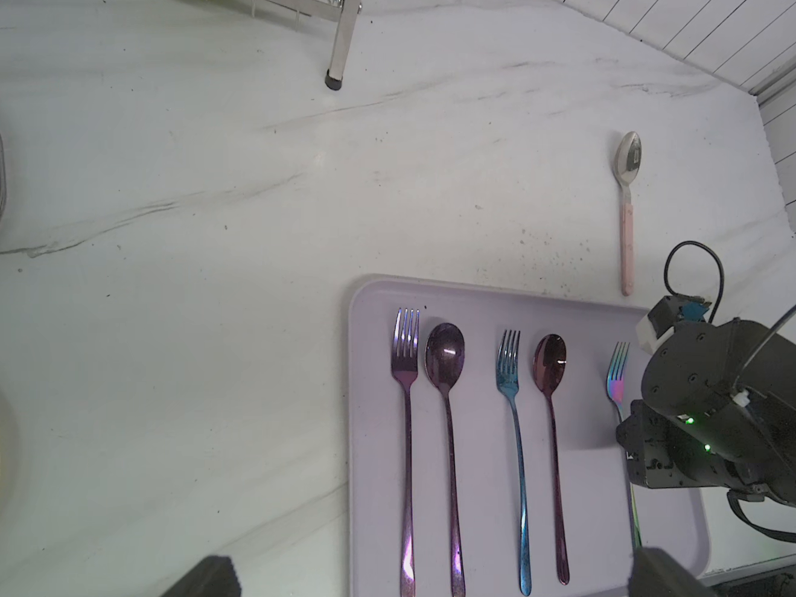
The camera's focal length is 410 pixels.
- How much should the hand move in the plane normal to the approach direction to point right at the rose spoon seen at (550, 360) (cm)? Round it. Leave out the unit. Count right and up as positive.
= 14, -11
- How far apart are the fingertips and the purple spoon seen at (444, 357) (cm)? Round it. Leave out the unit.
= 26
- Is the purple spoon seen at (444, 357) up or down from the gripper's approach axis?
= down
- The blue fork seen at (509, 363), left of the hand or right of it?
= right
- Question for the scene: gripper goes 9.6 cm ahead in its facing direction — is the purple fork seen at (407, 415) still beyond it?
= yes
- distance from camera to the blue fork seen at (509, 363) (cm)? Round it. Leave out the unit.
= 39
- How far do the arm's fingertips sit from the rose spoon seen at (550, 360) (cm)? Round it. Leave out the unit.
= 33
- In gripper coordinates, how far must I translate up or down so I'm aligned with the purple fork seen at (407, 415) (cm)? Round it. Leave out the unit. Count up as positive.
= -12
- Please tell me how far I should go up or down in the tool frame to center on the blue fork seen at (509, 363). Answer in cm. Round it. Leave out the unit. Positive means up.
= -11
